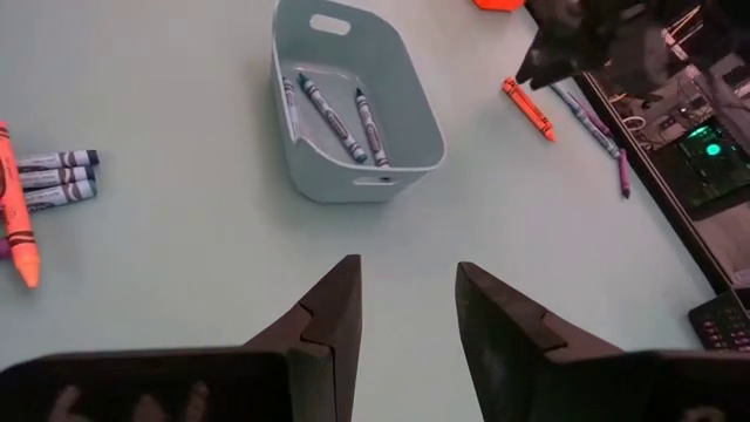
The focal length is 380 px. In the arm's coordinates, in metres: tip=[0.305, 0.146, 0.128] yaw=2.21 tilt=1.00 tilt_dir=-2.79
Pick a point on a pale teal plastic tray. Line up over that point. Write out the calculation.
Pale teal plastic tray: pixel (404, 129)
Going straight down, the gripper lands at: (302, 364)
Offset right in the image ≈ 0.054 m
Offset up in the image ≈ 0.175 m
Image right, in the arm's axes = (cos(yaw), sin(yaw)) = (cos(2.21), sin(2.21)) = (-0.597, 0.803)
Image up, in the arm's axes = (-sin(yaw), cos(yaw)) = (-0.803, -0.597)
Move = offset right × image right + offset up × image up = 0.054 × (-0.597, 0.803) + 0.175 × (-0.803, -0.597) = (-0.173, -0.061) m
Goal = tip + move = (0.305, 0.146) + (-0.173, -0.061) = (0.132, 0.085) m
Length of the move = √((-0.173)² + (-0.061)²) = 0.183 m
Lined up already (within 0.02 m)? 0.183 ≥ 0.02, so no
